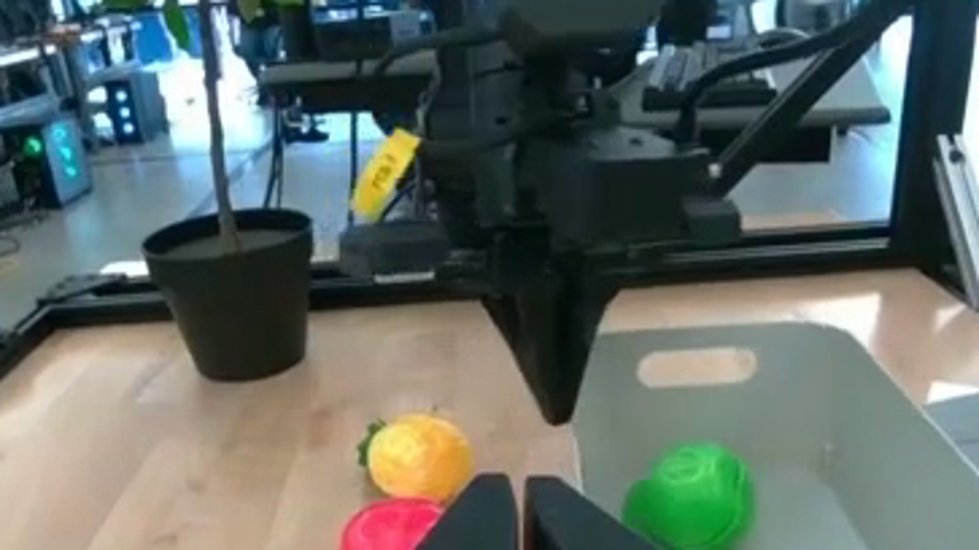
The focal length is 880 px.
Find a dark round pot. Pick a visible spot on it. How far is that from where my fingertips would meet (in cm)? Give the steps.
Where the fingertips would meet: at (524, 522), depth ≈ 11.0 cm
Dark round pot: at (235, 295), depth ≈ 58.5 cm
Ahead = object depth − fingertip depth = 58.5 − 11.0 = 47.5 cm
Right of the fingertips ≈ -14.9 cm
Down from the fingertips ≈ -6.9 cm
Straight-line distance = √(ahead² + right² + down²) = √(47.5² + (-14.9)² + (-6.9)²) = 50.3 cm
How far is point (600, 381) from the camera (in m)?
0.44
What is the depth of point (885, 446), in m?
0.38
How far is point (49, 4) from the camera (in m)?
4.98
